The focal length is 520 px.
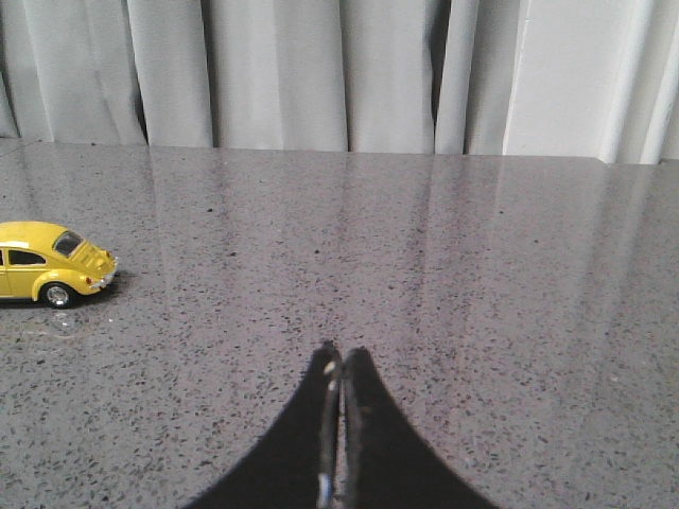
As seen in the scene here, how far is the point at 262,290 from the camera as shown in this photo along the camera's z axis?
331mm

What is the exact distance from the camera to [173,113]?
0.623 metres

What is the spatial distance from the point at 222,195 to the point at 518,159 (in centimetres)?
35.7

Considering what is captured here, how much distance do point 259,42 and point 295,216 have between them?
260mm

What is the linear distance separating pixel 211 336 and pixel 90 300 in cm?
8.8

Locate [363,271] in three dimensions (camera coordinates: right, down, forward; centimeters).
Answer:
(1.4, 2.0, 35.7)

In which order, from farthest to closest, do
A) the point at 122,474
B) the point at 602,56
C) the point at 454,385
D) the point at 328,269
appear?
the point at 602,56, the point at 328,269, the point at 454,385, the point at 122,474

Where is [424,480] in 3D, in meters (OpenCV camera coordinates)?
(0.010, 0.030, 0.067)

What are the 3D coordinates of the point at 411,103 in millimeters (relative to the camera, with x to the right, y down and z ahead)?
(81, -167, 622)

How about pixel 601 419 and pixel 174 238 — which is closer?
pixel 601 419

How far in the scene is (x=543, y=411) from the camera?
23.7 cm

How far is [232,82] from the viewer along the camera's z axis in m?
0.624

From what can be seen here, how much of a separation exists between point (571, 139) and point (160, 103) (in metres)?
0.494

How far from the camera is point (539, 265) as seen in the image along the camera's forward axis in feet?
1.219

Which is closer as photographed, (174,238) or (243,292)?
(243,292)

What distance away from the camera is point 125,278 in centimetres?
34.2

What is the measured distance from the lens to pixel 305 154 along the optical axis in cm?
62.6

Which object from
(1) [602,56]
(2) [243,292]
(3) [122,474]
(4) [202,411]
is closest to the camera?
(3) [122,474]

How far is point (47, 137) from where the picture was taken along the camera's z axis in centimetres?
64.7

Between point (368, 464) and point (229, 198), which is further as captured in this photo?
point (229, 198)

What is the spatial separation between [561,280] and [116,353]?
279 mm

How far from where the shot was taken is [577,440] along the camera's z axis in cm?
22.1

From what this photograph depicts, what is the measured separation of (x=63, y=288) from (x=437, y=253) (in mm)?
247
